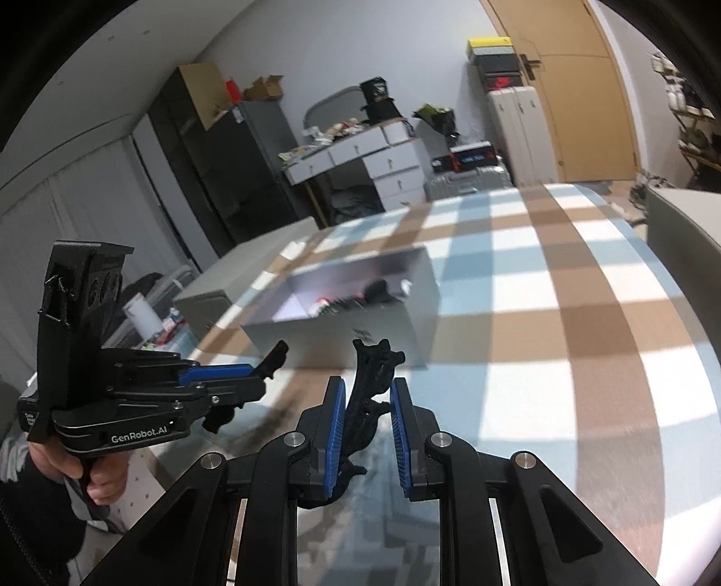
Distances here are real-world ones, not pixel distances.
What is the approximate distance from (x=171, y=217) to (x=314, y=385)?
3.380 meters

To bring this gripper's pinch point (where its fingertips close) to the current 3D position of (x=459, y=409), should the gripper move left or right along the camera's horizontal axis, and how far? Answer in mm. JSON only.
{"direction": "right", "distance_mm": 61}

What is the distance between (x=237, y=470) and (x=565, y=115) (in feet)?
7.649

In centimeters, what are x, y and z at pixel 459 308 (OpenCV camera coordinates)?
(8.9, -0.5, 26.3)

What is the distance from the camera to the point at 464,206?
1.629 ft

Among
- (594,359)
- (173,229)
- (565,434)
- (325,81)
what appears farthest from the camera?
(173,229)

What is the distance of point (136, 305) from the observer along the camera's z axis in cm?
95.8

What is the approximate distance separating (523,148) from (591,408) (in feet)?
5.186

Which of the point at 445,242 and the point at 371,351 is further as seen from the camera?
the point at 445,242

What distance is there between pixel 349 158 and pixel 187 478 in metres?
1.854

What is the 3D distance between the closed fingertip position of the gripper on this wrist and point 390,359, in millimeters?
19

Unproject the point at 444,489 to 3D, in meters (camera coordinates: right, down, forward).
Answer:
(0.021, 0.049, 0.063)

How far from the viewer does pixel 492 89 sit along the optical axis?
3.578 feet

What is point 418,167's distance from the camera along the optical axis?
151.7cm

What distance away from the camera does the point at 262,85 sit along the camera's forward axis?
1.594 metres

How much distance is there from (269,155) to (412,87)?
1181 mm

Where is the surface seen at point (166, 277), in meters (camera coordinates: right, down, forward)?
(-1.574, -0.277, 1.735)

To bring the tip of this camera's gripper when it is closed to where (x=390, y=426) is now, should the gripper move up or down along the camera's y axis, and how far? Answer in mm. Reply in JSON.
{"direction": "down", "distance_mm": 44}

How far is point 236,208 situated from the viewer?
2210 millimetres

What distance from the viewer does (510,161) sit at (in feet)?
4.062

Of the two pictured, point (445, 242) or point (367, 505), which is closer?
point (367, 505)

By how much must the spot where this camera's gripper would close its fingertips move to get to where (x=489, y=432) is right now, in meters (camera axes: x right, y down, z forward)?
(0.075, 0.039, 0.023)

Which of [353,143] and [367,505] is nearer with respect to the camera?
[367,505]

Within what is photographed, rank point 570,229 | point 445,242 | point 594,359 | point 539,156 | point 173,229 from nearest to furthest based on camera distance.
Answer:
point 594,359 < point 570,229 < point 445,242 < point 539,156 < point 173,229

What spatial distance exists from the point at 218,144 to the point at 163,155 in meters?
1.008

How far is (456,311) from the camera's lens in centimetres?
26.0

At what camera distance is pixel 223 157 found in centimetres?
182.6
